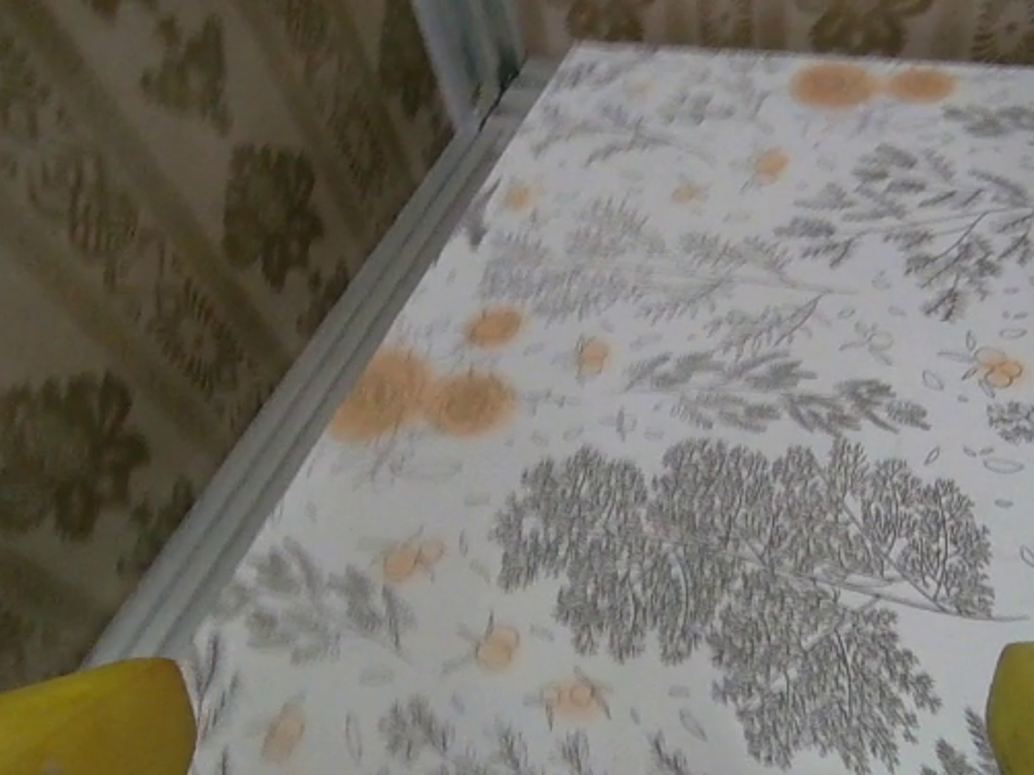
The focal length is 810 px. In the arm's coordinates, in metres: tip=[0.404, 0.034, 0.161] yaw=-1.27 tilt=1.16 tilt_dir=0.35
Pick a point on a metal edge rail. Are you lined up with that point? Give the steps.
Metal edge rail: at (351, 345)
Where the gripper would land, going straight down: below the picture
Error right in the picture ≈ -0.127 m
Error up in the picture ≈ 0.224 m
Picture right, in the arm's axes = (cos(yaw), sin(yaw)) = (cos(-1.27), sin(-1.27)) = (0.296, -0.955)
Picture up, in the arm's axes = (-sin(yaw), cos(yaw)) = (0.955, 0.296)
Move = error right × picture right + error up × picture up = -0.127 × (0.296, -0.955) + 0.224 × (0.955, 0.296) = (0.176, 0.188) m
Goal = tip + move = (0.404, 0.034) + (0.176, 0.188) = (0.580, 0.222) m
Length of the move = √(0.176² + 0.188²) = 0.258 m
Lined up (within 0.02 m)? 0.258 ≥ 0.02, so no
